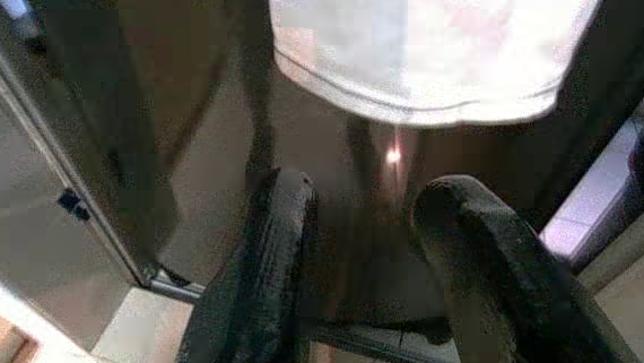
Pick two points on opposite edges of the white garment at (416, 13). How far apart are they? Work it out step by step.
Real span ≈ 17.2 cm
Edge pixels: (271, 13), (592, 13)
Span in pixels = 592 - 271 = 321 px
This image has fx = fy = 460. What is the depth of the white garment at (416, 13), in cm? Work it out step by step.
Distance from the camera = focal length · real span / span in pixels = 460 · 17.2 / 321 = 24.6 cm
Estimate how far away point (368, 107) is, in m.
0.266
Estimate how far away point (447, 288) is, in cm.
8.7
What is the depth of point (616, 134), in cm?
36.5
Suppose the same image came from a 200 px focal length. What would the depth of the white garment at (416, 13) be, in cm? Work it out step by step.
Distance from the camera = focal length · real span / span in pixels = 200 · 17.2 / 321 = 10.7 cm
